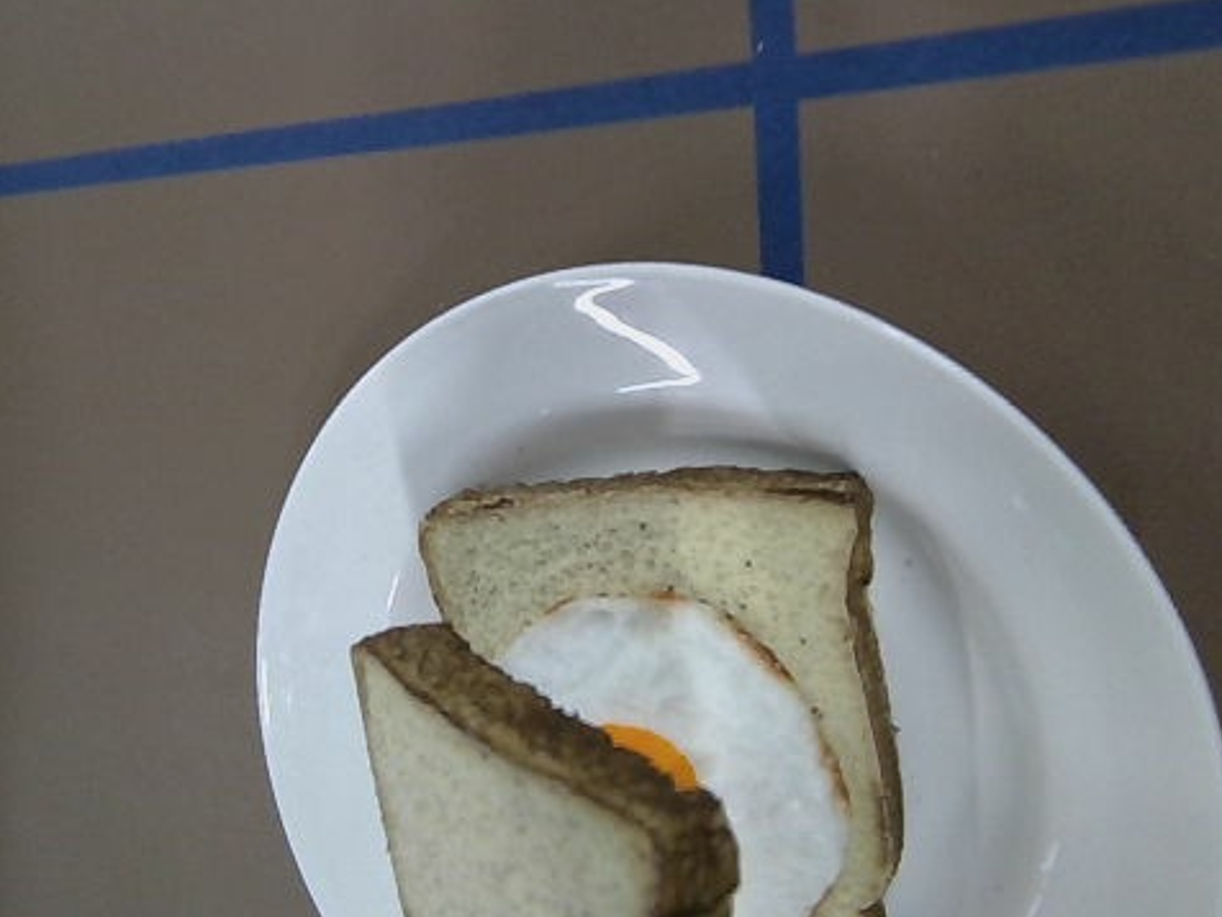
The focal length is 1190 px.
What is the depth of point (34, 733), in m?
0.41
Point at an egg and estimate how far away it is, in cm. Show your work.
Position in the image: (681, 689)
Edge pixels: (587, 599), (823, 894)
Size in the image = sqrt((823 - 587)**2 + (894 - 599)**2) = 378 px
Real size ~ 8.2 cm
Depth = focal length * real size / size in the image = 1190 * 8.2 / 378 = 25.8 cm
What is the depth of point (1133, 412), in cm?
24.0
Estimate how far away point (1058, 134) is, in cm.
23.9
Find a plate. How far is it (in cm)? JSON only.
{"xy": [1058, 902], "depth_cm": 24.5}
